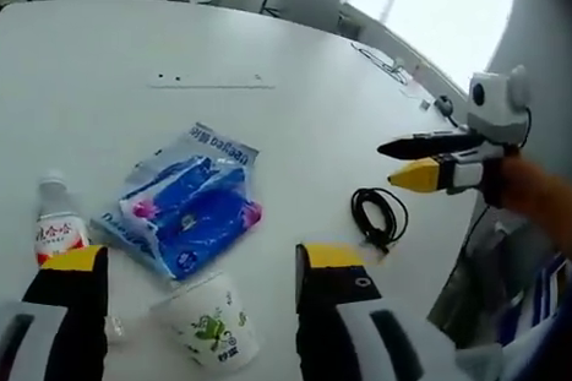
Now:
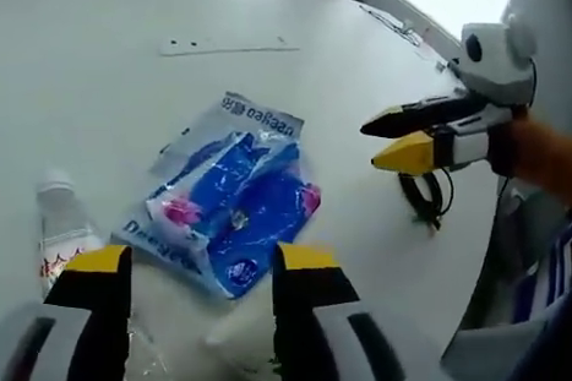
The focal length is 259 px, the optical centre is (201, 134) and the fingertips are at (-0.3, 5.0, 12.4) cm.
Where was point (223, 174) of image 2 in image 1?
[181, 187]
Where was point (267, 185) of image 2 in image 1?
[216, 199]
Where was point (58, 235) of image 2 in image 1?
[52, 213]
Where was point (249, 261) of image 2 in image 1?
[191, 253]
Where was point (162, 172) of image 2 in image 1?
[134, 181]
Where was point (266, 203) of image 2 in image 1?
[212, 212]
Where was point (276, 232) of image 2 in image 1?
[215, 236]
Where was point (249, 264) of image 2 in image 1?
[191, 255]
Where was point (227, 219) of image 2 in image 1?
[177, 220]
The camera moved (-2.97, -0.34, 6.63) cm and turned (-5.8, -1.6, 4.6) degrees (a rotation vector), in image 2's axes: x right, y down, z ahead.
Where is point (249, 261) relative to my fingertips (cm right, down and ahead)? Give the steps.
Same point in image 1: (191, 253)
Lens distortion: too large to triangulate
Estimated depth ≈ 17.3 cm
Right of the camera ≈ 3.5 cm
Down from the camera ≈ 9.4 cm
Offset = (right, down, depth) - fingertips = (3.5, 9.4, 17.3) - (-0.3, 5.0, 12.4) = (3.8, 4.4, 4.9) cm
Between the fingers? no
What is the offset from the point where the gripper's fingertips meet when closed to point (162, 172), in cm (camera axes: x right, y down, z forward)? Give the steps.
Same point in image 1: (134, 181)
Lens distortion: too large to triangulate
Estimated depth ≈ 22.8 cm
Right of the camera = (x - centre x) × depth / focal length = (162 - 201) × 22.8 / 259 = -3.4 cm
Down from the camera = (y - centre y) × depth / focal length = (172 - 134) × 22.8 / 259 = 3.3 cm
Offset = (right, down, depth) - fingertips = (-3.4, 3.3, 22.8) - (-0.3, 5.0, 12.4) = (-3.1, -1.7, 10.4) cm
Between the fingers? no
